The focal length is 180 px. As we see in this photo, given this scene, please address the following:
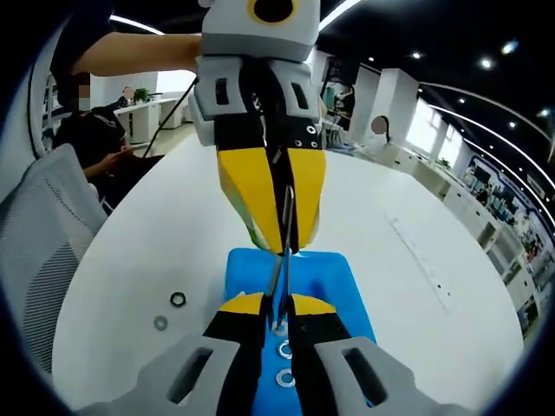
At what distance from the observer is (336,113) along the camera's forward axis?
5.405 feet

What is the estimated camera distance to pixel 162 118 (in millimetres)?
2914

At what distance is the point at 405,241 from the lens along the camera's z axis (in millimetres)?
328

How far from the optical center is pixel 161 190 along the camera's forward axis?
30.6cm

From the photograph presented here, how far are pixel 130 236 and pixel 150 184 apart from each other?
15.6 centimetres

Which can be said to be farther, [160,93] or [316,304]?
[160,93]

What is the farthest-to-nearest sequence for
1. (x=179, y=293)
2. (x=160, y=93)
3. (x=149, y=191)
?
(x=160, y=93) > (x=149, y=191) > (x=179, y=293)

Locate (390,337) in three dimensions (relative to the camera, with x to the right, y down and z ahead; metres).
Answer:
(0.138, 0.156, 0.156)

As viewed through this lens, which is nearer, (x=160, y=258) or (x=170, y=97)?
(x=160, y=258)

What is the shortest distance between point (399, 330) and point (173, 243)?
32.4cm

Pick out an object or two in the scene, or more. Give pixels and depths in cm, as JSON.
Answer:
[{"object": "thin tweezers", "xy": [287, 222], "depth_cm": 8.2}]

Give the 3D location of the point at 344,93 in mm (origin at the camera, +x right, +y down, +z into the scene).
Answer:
(684, -1257, 1550)

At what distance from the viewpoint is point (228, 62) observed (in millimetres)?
88

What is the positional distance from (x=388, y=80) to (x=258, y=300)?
4.662 metres

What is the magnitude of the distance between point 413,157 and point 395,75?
2.029 meters

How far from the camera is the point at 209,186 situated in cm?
34.7

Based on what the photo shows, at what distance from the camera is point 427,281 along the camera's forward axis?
240 mm

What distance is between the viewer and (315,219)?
3.32 inches
